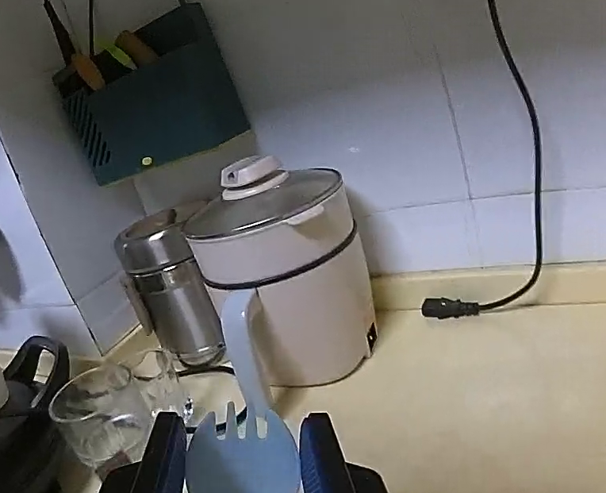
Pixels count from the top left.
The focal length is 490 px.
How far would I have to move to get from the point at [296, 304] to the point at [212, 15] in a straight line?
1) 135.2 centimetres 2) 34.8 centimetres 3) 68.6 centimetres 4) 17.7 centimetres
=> 2
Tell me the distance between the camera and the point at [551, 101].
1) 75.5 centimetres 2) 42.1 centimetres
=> 2
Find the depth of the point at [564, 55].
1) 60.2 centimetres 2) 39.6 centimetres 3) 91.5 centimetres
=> 2
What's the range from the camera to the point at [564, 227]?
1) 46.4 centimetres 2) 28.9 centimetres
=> 1
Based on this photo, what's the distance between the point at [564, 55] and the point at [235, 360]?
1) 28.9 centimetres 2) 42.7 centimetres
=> 2
